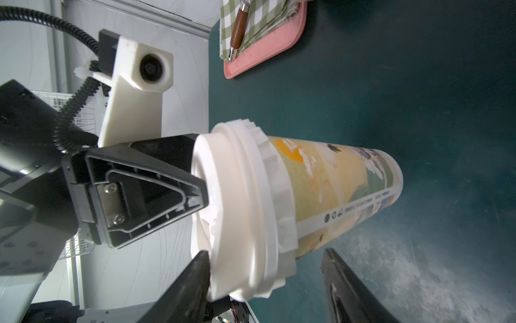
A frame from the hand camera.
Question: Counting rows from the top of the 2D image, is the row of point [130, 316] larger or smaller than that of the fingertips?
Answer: The row number is larger for point [130, 316].

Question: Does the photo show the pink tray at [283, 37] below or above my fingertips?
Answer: In the photo, the pink tray at [283, 37] is above the fingertips.

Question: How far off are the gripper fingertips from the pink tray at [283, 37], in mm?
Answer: 332 millimeters.

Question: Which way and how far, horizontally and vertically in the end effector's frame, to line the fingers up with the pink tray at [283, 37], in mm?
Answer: The sideways and vertical offset from the gripper's axis to the pink tray at [283, 37] is 39 millimeters to the right and 124 millimeters up.

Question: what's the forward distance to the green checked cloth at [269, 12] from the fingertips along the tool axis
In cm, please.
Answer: The green checked cloth at [269, 12] is 35.8 centimeters ahead.

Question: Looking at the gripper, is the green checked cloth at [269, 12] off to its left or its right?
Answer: Right, no doubt.

